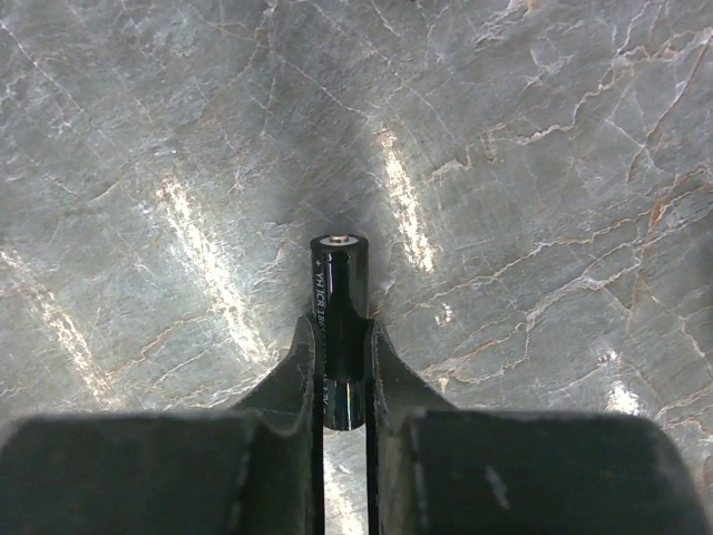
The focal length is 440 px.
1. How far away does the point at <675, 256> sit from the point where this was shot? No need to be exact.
roughly 153 mm
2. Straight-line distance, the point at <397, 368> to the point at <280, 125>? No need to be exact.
roughly 79 mm
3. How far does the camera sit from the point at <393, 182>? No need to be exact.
roughly 138 mm
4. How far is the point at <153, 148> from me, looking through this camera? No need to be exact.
roughly 130 mm
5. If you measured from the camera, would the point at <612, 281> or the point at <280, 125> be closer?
the point at <280, 125>
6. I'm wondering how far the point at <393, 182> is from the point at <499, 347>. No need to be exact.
roughly 74 mm
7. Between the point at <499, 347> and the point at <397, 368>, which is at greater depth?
the point at <499, 347>
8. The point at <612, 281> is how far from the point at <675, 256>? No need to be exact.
roughly 24 mm
